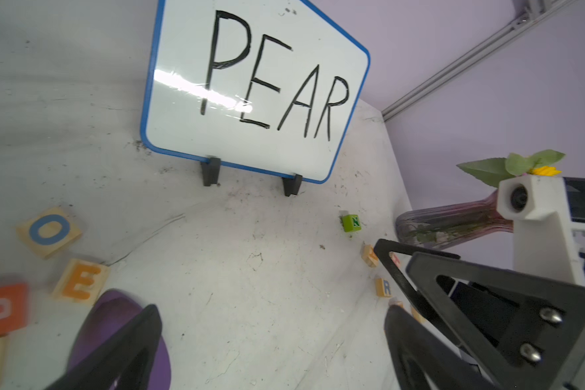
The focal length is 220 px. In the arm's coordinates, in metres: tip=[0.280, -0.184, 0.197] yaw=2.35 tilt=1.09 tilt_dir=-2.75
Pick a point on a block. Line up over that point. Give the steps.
Block: pixel (50, 232)
Going straight down, the gripper lands at: (171, 319)
Error right in the picture ≈ -0.111 m
Error up in the picture ≈ 0.059 m
Picture right, in the arm's axes = (cos(yaw), sin(yaw)) = (cos(2.35), sin(2.35)) = (-0.703, 0.711)
Picture up, in the arm's axes = (-sin(yaw), cos(yaw)) = (-0.711, -0.703)
Move = error right × picture right + error up × picture up = -0.111 × (-0.703, 0.711) + 0.059 × (-0.711, -0.703) = (0.036, -0.120) m
Goal = tip + move = (0.280, -0.184) + (0.036, -0.120) = (0.316, -0.304) m
Distance to move = √(0.036² + (-0.120)²) = 0.125 m
Already lined up (within 0.02 m)? 0.125 ≥ 0.02, so no
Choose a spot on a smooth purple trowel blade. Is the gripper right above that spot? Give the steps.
Smooth purple trowel blade: pixel (114, 309)
Going straight down, the gripper lands at: (171, 319)
Error right in the picture ≈ -0.052 m
Error up in the picture ≈ 0.007 m
Picture right, in the arm's axes = (cos(yaw), sin(yaw)) = (cos(2.35), sin(2.35)) = (-0.703, 0.711)
Picture up, in the arm's axes = (-sin(yaw), cos(yaw)) = (-0.711, -0.703)
Move = error right × picture right + error up × picture up = -0.052 × (-0.703, 0.711) + 0.007 × (-0.711, -0.703) = (0.032, -0.042) m
Goal = tip + move = (0.280, -0.184) + (0.032, -0.042) = (0.312, -0.226) m
Distance to move = √(0.032² + (-0.042)²) = 0.053 m
Lined up (within 0.02 m)? 0.053 ≥ 0.02, so no
